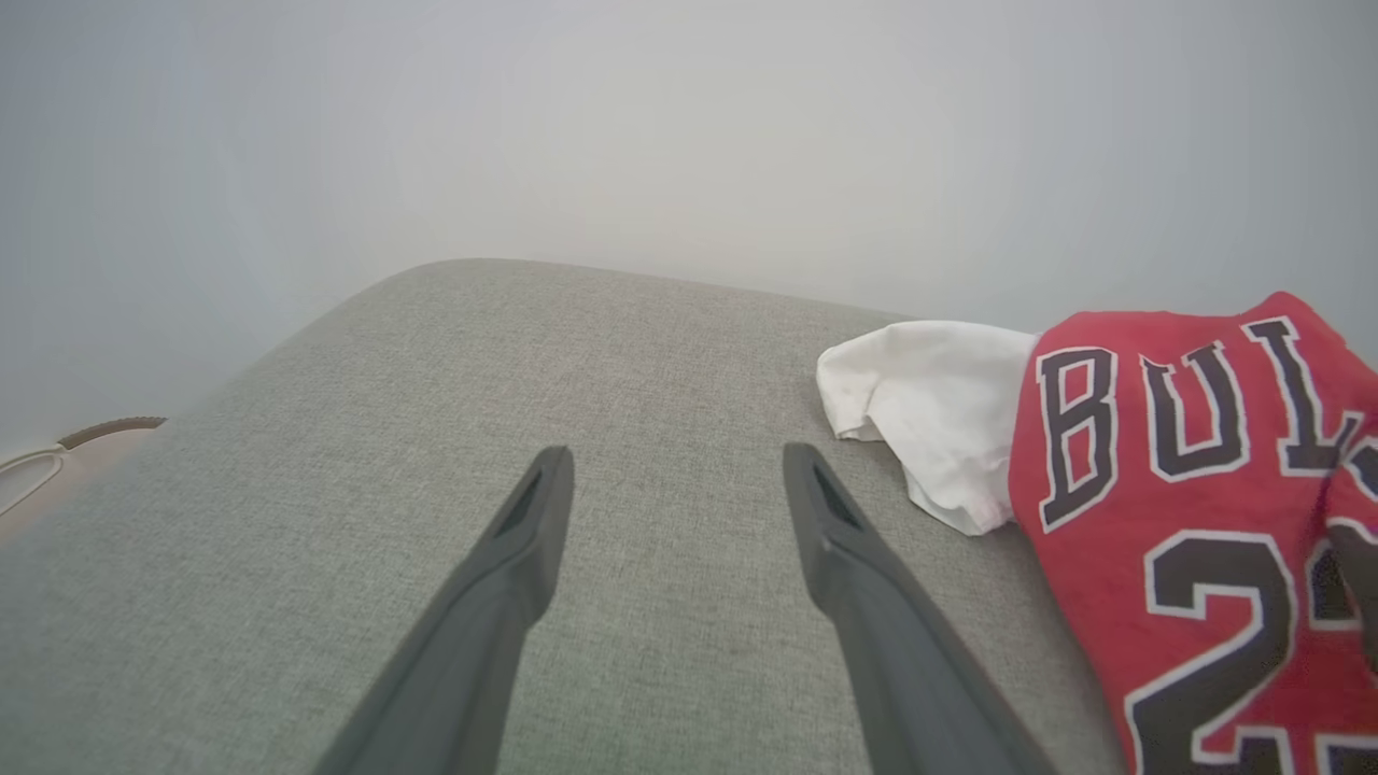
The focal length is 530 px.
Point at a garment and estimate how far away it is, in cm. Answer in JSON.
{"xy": [920, 378], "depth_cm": 24.8}
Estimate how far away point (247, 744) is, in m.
0.149
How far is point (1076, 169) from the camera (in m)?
0.494
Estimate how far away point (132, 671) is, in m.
0.162
